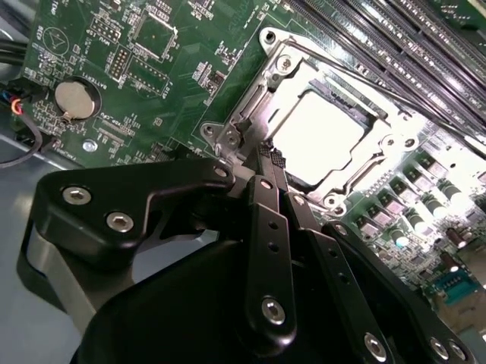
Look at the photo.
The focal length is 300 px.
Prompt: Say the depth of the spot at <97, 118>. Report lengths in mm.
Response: Looks like 163 mm.

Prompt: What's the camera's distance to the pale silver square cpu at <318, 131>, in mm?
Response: Close to 154 mm.

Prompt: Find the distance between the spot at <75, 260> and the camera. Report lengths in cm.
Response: Somewhere near 6.9 cm.

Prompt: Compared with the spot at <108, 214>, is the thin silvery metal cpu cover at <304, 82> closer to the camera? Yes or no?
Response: No

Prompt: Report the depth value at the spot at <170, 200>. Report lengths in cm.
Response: 9.2 cm from the camera.

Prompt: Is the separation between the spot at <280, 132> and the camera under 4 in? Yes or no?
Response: No

